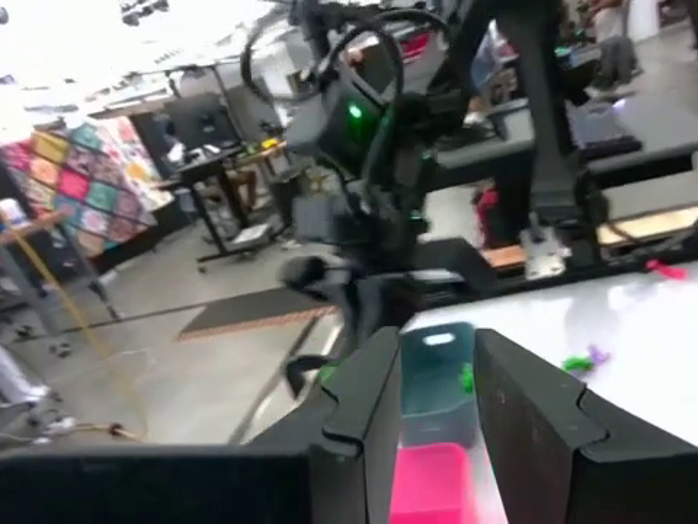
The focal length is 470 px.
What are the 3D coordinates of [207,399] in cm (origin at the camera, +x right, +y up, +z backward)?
(-71.3, -70.0, -246.6)

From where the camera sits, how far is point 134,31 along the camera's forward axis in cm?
516.1

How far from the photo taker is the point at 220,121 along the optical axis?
13.921ft

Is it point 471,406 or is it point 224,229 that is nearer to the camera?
point 471,406

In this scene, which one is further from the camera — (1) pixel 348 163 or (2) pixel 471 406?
(2) pixel 471 406

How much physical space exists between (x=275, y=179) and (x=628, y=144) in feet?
12.794

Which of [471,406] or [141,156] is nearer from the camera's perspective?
[471,406]

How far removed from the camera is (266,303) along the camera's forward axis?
335.4cm

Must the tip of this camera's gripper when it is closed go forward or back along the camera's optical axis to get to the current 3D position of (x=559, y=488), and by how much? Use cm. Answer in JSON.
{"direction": "back", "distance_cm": 4.7}

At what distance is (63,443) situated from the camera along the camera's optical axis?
2.600 metres

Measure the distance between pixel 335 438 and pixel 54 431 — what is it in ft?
10.474

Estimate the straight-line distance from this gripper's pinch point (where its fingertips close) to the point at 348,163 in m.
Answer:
0.275

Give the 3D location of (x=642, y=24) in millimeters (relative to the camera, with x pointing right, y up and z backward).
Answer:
(3250, 2644, -4907)

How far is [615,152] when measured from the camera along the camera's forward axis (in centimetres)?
87.8

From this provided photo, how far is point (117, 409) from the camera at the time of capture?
2.744 metres

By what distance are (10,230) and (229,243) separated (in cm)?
162.7

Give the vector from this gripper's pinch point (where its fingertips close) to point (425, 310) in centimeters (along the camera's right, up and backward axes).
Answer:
(10.0, -5.6, -62.4)

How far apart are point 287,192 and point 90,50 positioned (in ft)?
8.842

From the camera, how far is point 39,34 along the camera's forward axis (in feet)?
16.193

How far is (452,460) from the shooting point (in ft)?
1.239

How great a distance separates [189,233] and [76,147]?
149.2 centimetres

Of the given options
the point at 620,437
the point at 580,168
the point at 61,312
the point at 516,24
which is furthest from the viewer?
the point at 61,312

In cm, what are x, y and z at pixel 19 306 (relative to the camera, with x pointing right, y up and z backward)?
(-270.6, -36.8, -414.7)

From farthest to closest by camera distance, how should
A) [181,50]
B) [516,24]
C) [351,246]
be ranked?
[181,50] → [516,24] → [351,246]

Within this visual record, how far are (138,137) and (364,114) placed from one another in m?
5.903

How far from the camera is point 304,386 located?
670 mm

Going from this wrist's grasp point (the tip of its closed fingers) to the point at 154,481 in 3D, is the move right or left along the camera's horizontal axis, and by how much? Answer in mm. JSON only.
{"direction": "left", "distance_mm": 36}
